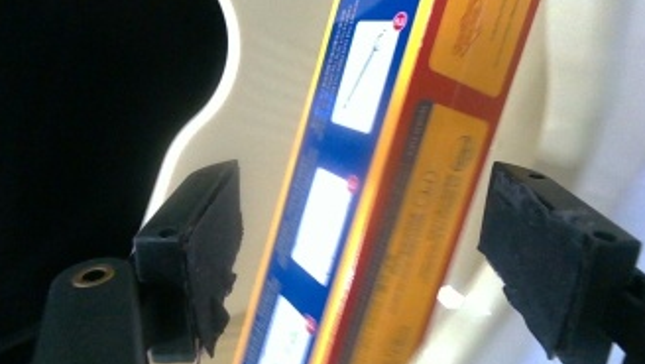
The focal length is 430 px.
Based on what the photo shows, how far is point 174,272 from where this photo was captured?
6.9 cm

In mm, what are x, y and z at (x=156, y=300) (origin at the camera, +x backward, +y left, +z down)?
(-71, 28, 20)

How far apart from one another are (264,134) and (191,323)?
0.16 m

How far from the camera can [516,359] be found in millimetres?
242

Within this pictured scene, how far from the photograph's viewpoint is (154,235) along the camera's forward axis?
0.07 m

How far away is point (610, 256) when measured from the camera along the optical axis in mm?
67

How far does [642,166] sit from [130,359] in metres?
0.24

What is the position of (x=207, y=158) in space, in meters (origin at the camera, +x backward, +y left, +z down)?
(-0.220, 0.059, -0.012)

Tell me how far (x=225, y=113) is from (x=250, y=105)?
0.045ft

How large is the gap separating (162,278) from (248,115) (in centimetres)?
16.0

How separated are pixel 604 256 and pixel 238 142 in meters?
0.18

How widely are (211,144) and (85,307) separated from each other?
16.5 centimetres

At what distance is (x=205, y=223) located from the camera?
0.08 metres

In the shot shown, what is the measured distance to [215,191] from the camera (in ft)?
0.28

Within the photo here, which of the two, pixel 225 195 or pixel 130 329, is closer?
pixel 130 329

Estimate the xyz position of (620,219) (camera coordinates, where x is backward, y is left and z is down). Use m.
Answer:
(-0.212, -0.148, 0.019)

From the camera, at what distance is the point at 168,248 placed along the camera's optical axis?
0.07 metres

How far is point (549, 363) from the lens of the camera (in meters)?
0.23

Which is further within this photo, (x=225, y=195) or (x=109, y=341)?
(x=225, y=195)

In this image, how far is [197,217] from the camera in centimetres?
7.6
